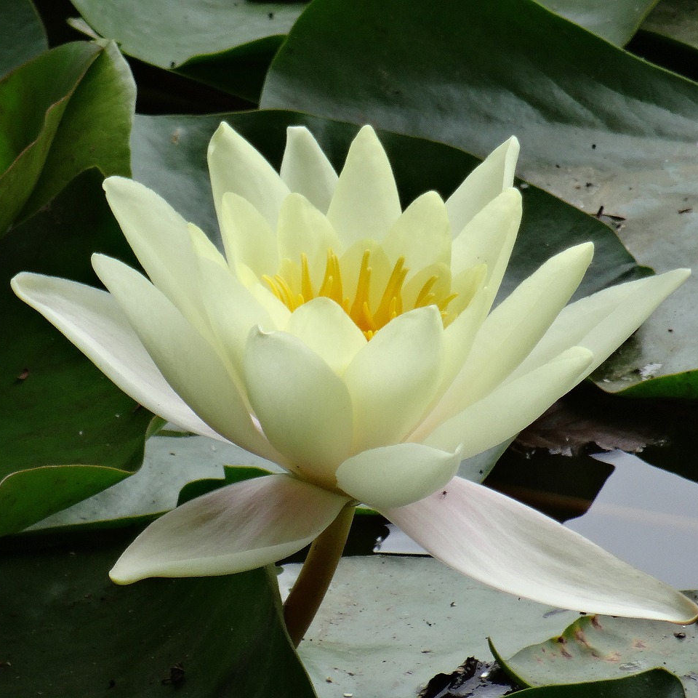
- From the viewpoint of this shot, is the flower stem @ (316, 575) under 6 in away? Return JSON.
- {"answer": false}
- Camera distance of the outer white petal @ (532, 555) in inches? Return JSON.
- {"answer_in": 8}
- How far away from the viewer does the surface at (331, 497) sit in inches? Return JSON.
- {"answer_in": 8}
- Check whether the distance from the camera to the white water lily exceeds 10 in. Return JSON.
- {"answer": false}
- Can you tell me whether the surface at (163, 173) or the flower center is closer to the camera? Return JSON.
- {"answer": "flower center"}
- Measure the flower center @ (363, 296) to the flower stem @ (316, 575), straight line. Report lengths in inches. Return JSON.
- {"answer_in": 2}
